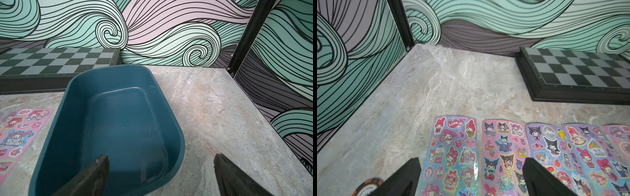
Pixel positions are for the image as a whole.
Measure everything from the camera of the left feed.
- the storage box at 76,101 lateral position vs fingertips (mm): left by 174
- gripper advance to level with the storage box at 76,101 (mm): 135
